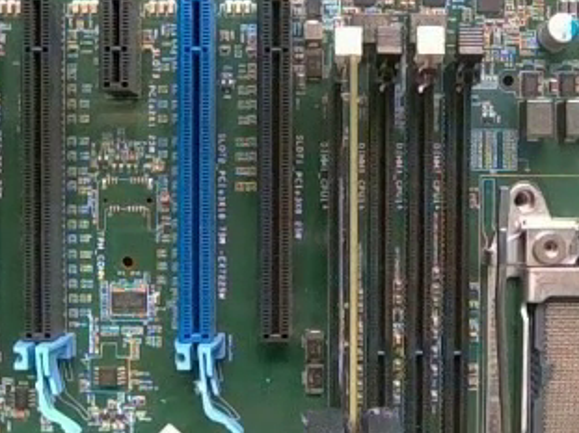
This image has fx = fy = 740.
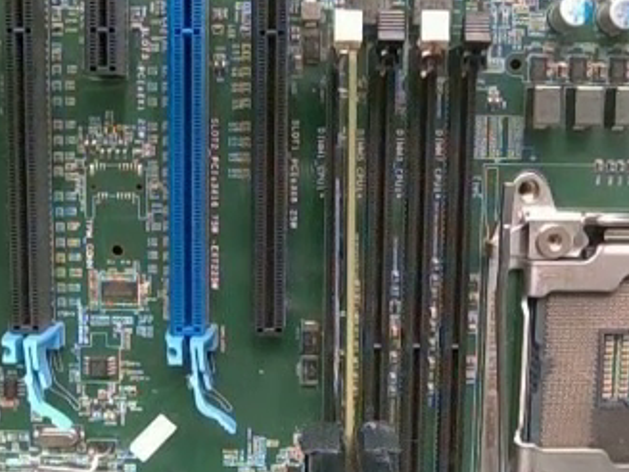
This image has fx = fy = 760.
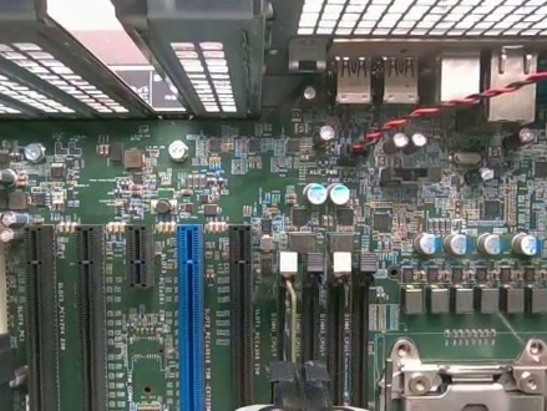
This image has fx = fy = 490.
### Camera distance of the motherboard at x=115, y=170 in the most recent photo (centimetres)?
20.4

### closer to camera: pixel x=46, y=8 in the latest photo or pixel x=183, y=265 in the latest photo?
pixel x=46, y=8 in the latest photo

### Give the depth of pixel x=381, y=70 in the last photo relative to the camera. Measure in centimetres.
19.4

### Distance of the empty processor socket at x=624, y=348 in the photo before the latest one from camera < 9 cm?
No.

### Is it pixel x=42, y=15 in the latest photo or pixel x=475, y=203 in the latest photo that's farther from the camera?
pixel x=475, y=203 in the latest photo

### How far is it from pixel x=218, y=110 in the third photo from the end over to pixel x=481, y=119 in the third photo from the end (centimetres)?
7.2

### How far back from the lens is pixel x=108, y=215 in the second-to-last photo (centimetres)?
20.0

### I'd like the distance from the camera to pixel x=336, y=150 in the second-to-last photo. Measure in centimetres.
19.7

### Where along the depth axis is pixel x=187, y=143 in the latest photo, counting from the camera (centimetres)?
20.5

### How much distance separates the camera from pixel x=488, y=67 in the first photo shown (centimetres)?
20.1

